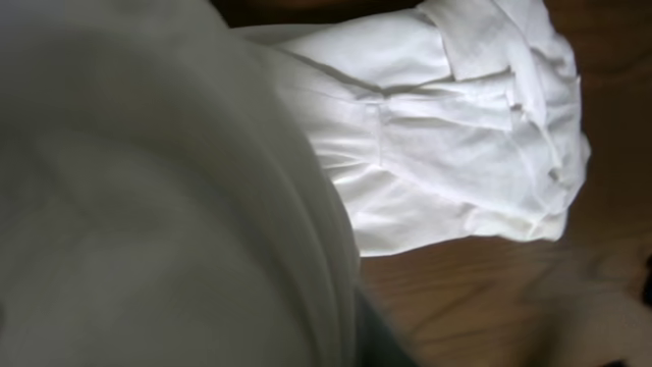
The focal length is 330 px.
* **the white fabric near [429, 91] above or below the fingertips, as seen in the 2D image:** above
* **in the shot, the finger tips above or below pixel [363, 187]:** below
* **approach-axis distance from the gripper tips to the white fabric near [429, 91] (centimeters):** 14.4
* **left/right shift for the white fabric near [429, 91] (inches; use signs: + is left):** -2.5
